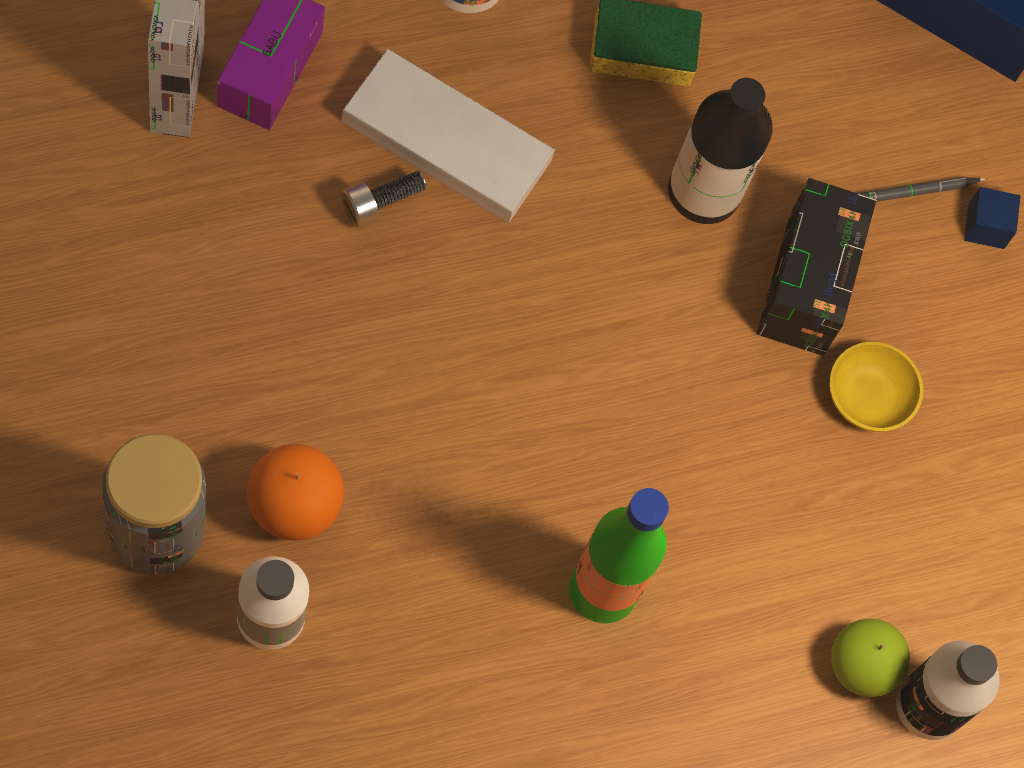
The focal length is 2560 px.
* **the bottle seen at (x=621, y=558) depth (from camera):** 7ft
* **the box seen at (x=447, y=135) z distance from camera:** 8ft
* **estimated depth of pixel (x=462, y=107):** 8ft
* **the jar seen at (x=154, y=503) camera range:** 7ft
